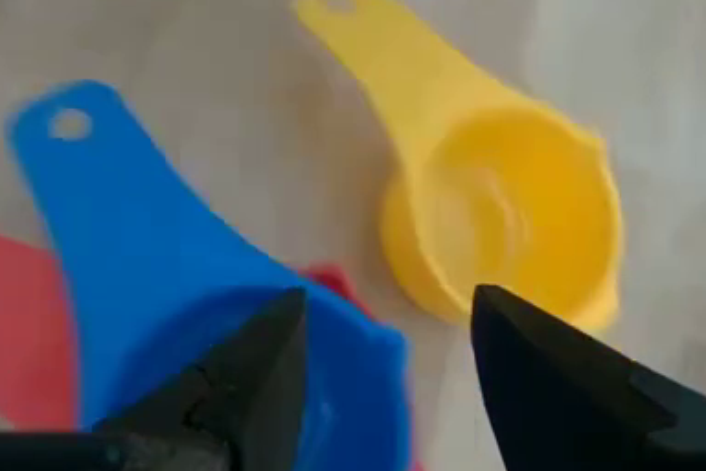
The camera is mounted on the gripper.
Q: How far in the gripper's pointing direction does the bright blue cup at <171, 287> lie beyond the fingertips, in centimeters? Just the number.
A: 2.6
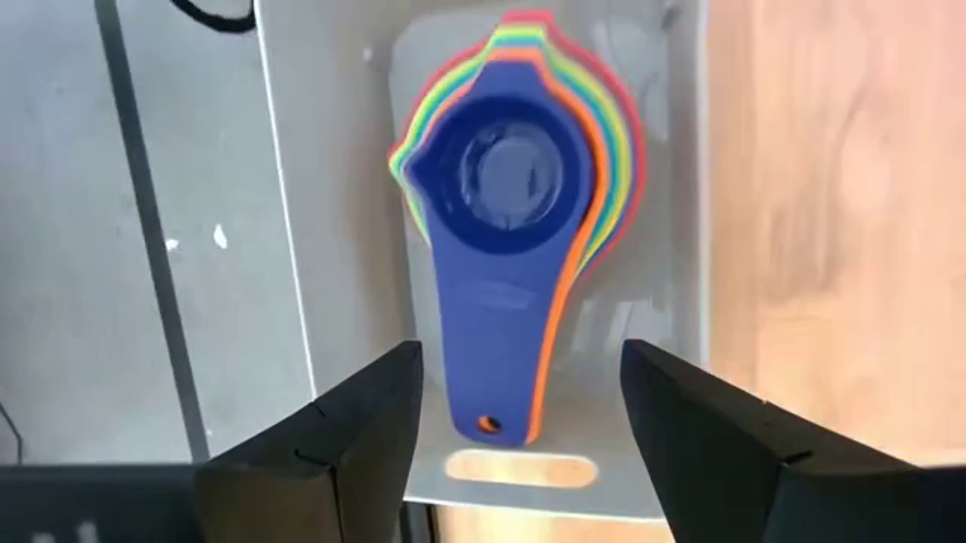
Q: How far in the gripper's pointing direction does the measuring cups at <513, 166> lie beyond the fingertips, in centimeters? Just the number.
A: 5.7
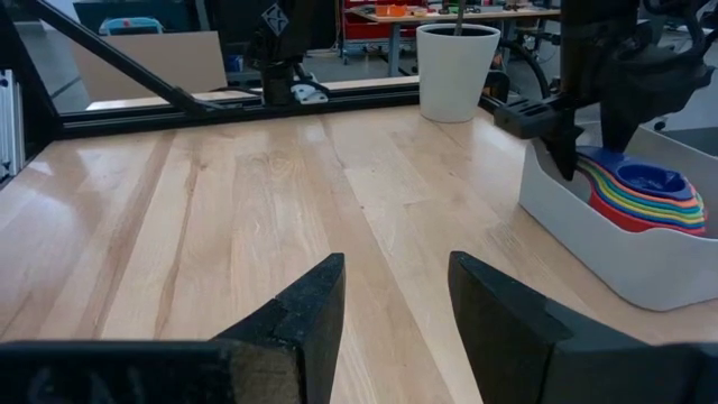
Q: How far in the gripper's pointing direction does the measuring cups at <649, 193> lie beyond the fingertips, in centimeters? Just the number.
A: 18.9
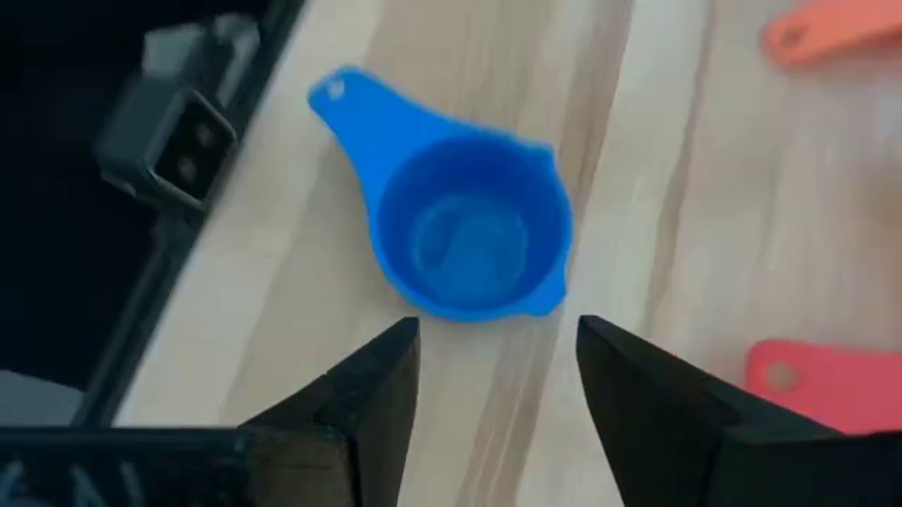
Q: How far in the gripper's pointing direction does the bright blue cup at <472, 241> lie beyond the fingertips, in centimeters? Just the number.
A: 12.0
